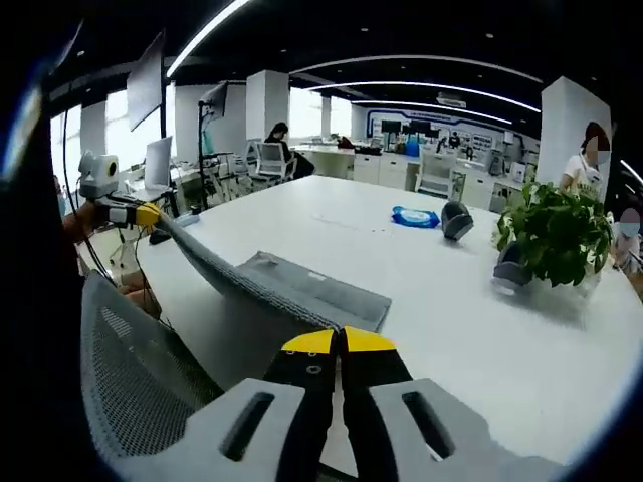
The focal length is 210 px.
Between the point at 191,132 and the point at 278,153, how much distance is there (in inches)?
104.98

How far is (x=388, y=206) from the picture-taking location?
34.89 inches

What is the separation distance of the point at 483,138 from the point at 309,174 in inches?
215.38

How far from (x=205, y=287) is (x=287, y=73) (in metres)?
5.29

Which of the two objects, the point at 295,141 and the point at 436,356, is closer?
the point at 436,356

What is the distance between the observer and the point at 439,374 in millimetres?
242

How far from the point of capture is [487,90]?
307.2 centimetres

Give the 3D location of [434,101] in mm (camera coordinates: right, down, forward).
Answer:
(3187, -4161, 5165)

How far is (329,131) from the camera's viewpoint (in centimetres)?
597.5

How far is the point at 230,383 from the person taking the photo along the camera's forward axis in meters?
0.22

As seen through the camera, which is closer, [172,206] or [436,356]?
[436,356]

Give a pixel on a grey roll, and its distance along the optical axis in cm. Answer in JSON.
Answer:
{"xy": [455, 219], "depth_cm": 57.1}

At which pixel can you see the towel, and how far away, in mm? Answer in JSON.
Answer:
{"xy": [301, 286], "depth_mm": 425}

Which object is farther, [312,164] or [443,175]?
[312,164]

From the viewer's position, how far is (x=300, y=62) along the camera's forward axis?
349.6 cm

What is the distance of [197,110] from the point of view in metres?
3.42

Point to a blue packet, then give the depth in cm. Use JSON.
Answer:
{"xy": [414, 215], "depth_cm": 73.6}

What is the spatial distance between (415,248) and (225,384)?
1.838 feet

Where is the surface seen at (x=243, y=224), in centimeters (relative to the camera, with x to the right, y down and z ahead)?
(-31.2, -3.4, 69.6)

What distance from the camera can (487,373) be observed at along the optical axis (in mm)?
219

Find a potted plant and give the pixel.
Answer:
(552, 230)
